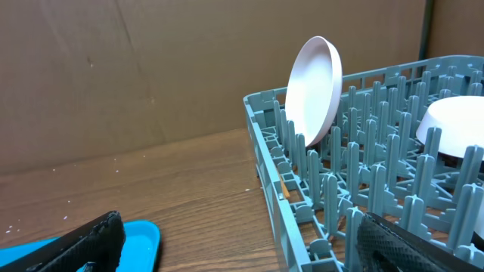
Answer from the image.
For alignment with the small white bowl at <454, 113>, the direction of travel is right.
The forward distance from the fingertips along the tool axis to the small white bowl at <454, 113> is 22.7cm.
